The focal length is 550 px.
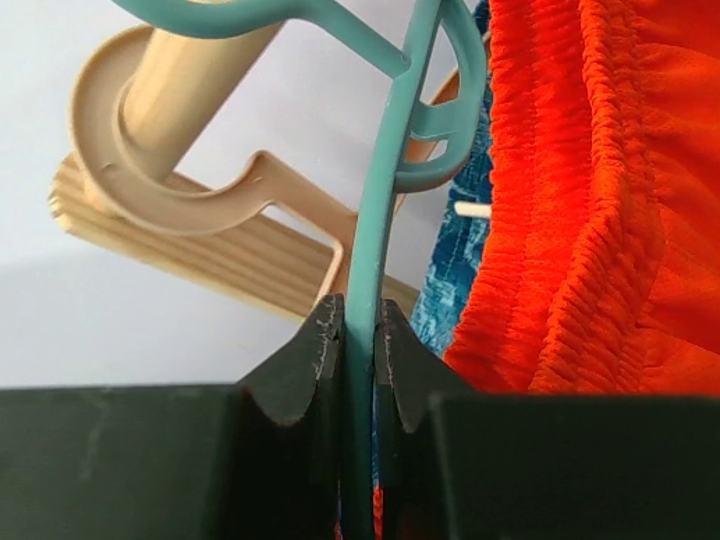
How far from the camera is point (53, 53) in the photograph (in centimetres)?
39.7

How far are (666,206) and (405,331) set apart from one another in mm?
95

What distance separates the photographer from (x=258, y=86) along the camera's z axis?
1.254ft

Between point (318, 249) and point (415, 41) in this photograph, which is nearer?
point (415, 41)

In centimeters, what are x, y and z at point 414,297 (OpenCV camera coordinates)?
(3.4, 1.7, 34.0)

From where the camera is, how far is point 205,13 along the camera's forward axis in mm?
114

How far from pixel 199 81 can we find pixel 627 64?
13.1cm

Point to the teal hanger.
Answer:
[383, 224]

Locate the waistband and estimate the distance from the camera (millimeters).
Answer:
[580, 181], 164 millimeters

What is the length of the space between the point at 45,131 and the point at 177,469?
0.49 metres

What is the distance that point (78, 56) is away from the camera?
1.303 feet

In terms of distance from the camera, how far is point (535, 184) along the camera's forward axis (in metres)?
0.17

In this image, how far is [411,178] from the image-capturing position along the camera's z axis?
0.13m

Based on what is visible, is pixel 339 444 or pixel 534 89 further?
pixel 534 89

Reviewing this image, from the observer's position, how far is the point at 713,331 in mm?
145

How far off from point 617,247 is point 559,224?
21 millimetres

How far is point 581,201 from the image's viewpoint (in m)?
0.16

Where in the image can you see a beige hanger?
(188, 213)

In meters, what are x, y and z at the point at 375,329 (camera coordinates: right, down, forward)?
(0.003, 0.013, 0.117)

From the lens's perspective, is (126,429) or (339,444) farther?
(339,444)
